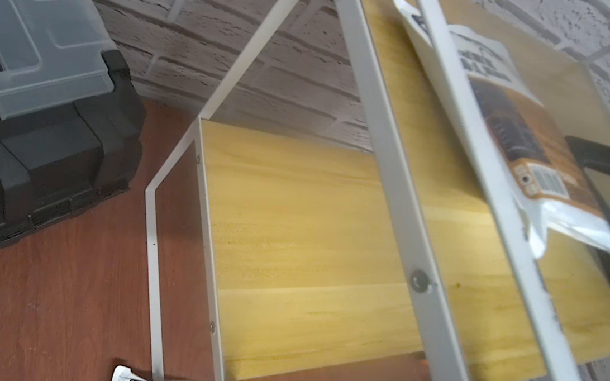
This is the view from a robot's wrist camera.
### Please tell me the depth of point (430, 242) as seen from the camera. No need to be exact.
Roughly 15 cm from the viewpoint.

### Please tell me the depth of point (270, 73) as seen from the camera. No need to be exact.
Roughly 49 cm from the viewpoint.

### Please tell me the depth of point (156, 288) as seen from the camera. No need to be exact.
Roughly 40 cm from the viewpoint.

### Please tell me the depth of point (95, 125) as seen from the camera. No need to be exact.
Roughly 24 cm from the viewpoint.

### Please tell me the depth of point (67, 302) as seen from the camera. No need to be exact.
Roughly 33 cm from the viewpoint.

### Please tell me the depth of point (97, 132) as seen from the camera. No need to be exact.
Roughly 24 cm from the viewpoint.

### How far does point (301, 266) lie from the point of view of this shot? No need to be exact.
33 cm.

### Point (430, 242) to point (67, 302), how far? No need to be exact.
Best guess: 35 cm.

